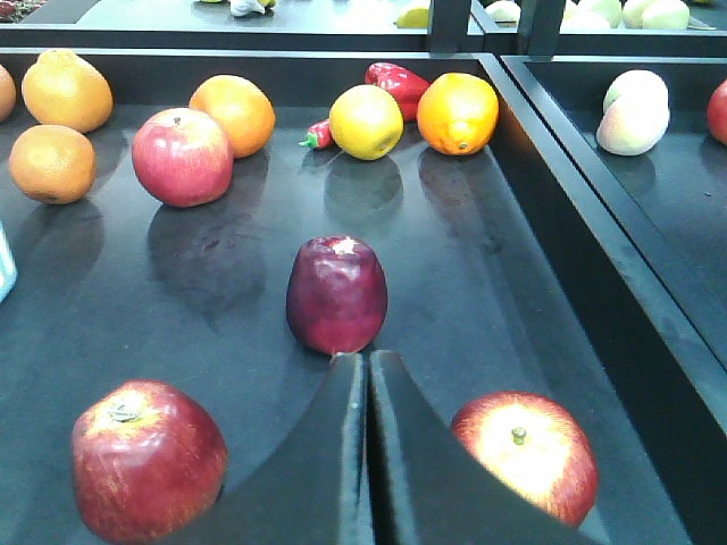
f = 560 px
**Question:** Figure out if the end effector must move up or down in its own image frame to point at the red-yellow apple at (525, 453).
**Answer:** Down, toward the red-yellow apple at (525, 453).

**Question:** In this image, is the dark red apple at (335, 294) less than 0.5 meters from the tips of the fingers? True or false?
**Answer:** true

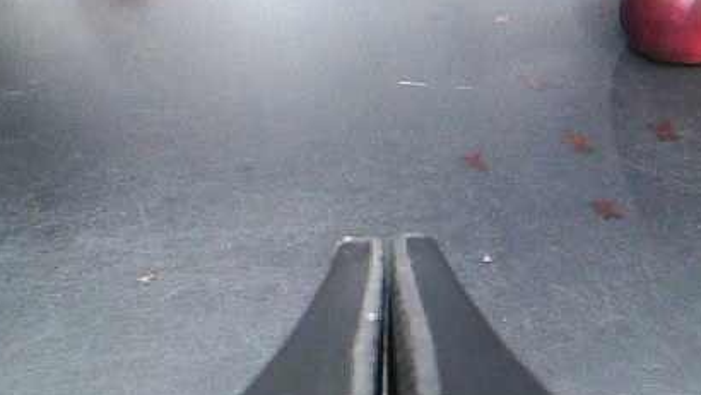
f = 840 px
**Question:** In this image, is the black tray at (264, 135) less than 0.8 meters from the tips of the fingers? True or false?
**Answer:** true

